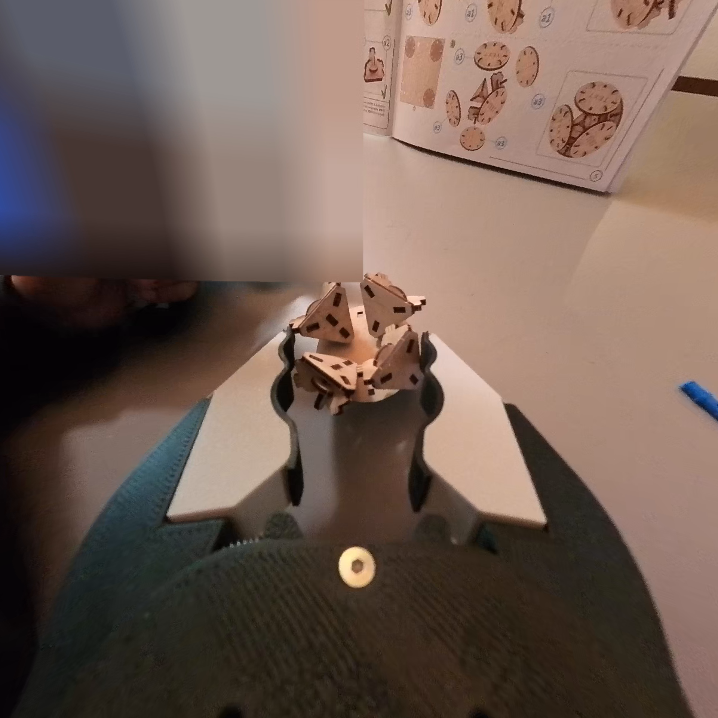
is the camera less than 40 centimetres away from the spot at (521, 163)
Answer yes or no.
Yes
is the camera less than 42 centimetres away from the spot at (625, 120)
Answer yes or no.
Yes
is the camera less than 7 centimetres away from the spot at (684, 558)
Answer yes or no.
No
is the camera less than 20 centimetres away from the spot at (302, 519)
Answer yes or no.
Yes
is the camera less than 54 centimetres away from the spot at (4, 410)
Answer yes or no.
Yes
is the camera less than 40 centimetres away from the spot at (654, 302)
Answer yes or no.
Yes
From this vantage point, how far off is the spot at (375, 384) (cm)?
12.4
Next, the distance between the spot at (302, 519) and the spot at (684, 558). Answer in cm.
15.8
